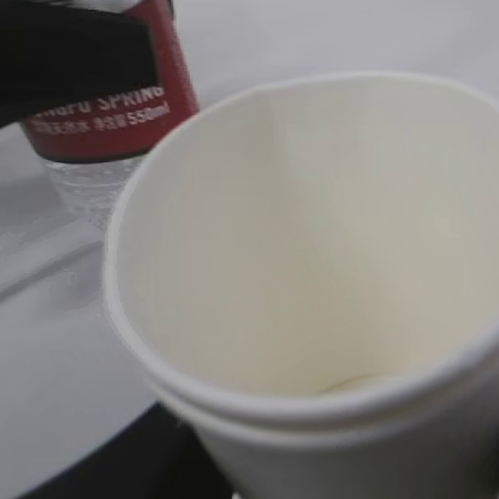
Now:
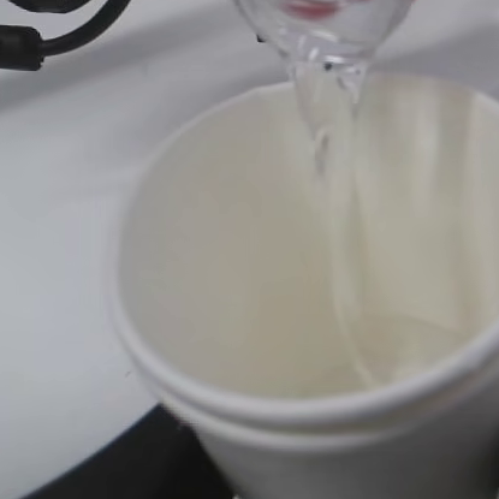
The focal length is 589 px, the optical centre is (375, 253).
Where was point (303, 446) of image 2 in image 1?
moved
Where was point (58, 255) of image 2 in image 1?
out of view
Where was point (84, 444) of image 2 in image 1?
out of view
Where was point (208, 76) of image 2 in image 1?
out of view
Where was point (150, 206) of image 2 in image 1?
moved
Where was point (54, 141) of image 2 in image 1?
out of view
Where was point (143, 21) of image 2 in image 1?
out of view
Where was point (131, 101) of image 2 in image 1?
out of view
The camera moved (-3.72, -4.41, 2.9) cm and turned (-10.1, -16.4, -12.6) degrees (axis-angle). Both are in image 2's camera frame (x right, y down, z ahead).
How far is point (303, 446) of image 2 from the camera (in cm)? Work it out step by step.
Match in image 1: it moved, so can't triangulate
Depth: about 7.3 cm
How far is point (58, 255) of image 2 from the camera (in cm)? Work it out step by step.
Match in image 1: out of view, so can't triangulate
Depth: about 25.4 cm
